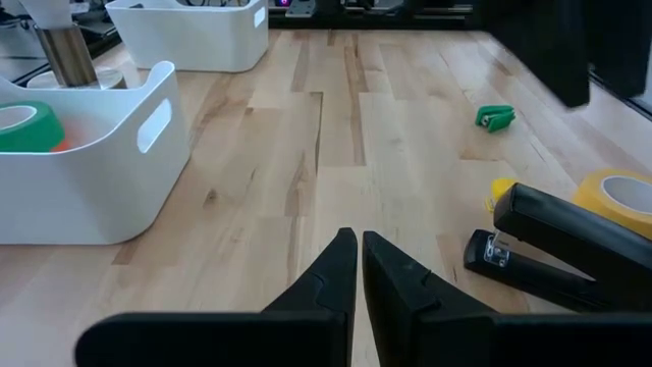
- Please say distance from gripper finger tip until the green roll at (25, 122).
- 0.287 m.
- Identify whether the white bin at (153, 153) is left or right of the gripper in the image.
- Left.
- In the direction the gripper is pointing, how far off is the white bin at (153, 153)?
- 0.128 m.
